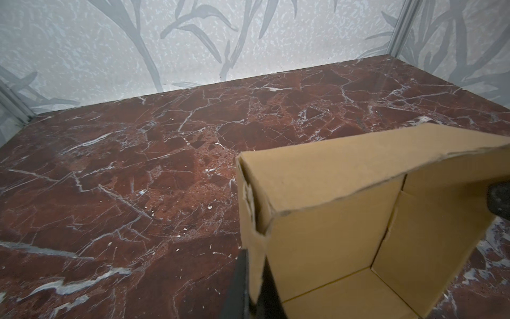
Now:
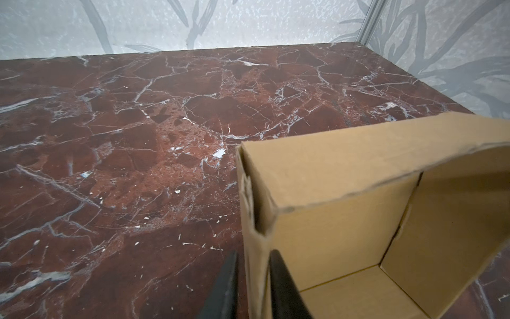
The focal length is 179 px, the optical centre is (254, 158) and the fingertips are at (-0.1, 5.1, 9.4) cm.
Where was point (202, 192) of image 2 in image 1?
[229, 209]
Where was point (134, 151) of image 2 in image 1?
[177, 173]
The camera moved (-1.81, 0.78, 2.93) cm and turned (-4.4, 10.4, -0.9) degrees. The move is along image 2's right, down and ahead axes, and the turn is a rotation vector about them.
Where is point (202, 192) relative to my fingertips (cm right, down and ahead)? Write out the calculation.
Same point in image 1: (229, 209)
Lens distortion: small
Corrected for the turn = (229, 209) rotated by (4.4, -10.4, 0.9) degrees = (195, 196)
Shift in x = 195 - 202 = -7 px, too small to triangulate
Depth by eye: about 22.9 cm
Right of the camera: about -6.7 cm
Down from the camera: about 4.1 cm
Offset = (right, down, depth) - fingertips = (-6.7, 4.1, 22.9) - (-0.1, 5.1, 9.4) = (-6.6, -1.0, 13.5) cm
Between the fingers? no
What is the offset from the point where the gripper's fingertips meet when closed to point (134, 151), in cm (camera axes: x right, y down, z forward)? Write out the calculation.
Same point in image 1: (177, 173)
Lens distortion: small
Corrected for the turn = (177, 173) rotated by (4.4, -10.4, 0.9) degrees = (135, 158)
Shift in y = 158 - 151 = 7 px, too small to triangulate
Depth by eye: about 26.1 cm
Right of the camera = (x - centre x) * depth / focal length = (134 - 254) * 26.1 / 179 = -17.5 cm
Down from the camera = (y - centre y) * depth / focal length = (151 - 158) * 26.1 / 179 = -1.0 cm
Offset = (right, down, depth) - fingertips = (-17.5, -1.0, 26.1) - (-0.1, 5.1, 9.4) = (-17.4, -6.1, 16.7) cm
Between the fingers? no
